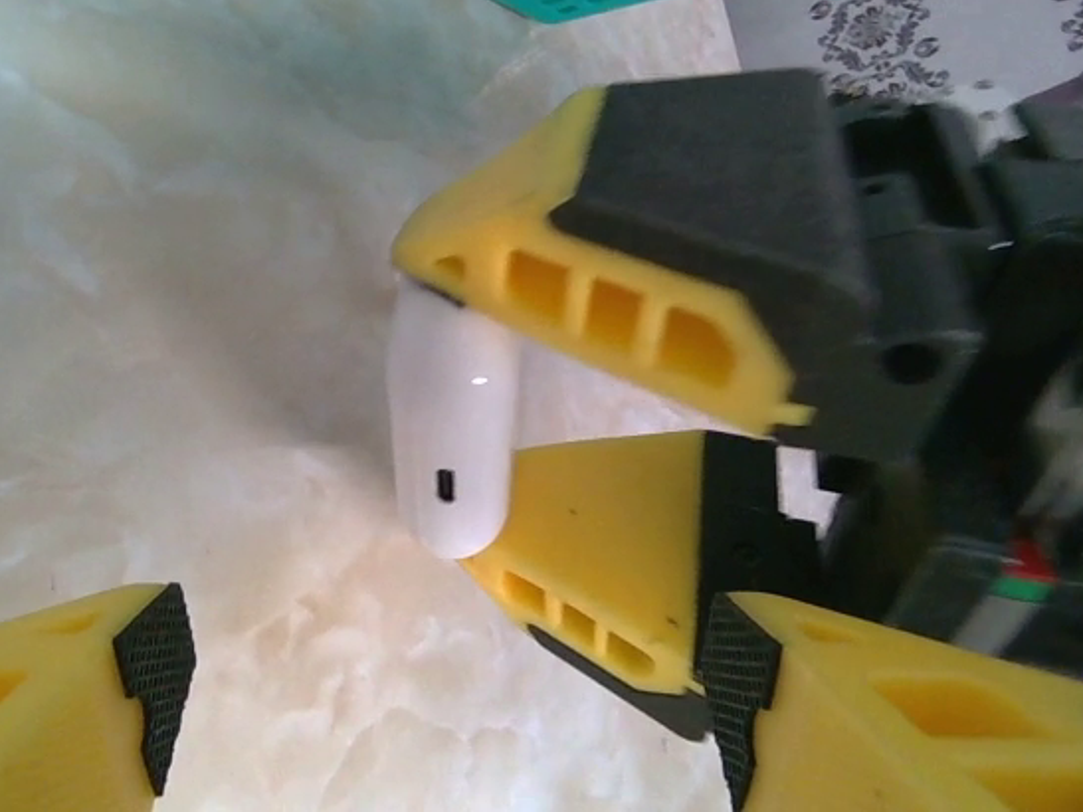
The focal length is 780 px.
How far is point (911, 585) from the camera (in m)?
0.10
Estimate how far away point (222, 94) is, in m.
0.18
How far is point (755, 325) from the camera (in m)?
0.09
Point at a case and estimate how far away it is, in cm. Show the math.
Location: (456, 426)
Edge pixels: (390, 415), (517, 420)
Span in pixels = sqrt((517 - 390)^2 + (420 - 415)^2) = 127 px
Actual span ≈ 2.1 cm
Depth = focal length * actual span / span in pixels = 780 * 2.1 / 127 = 12.9 cm
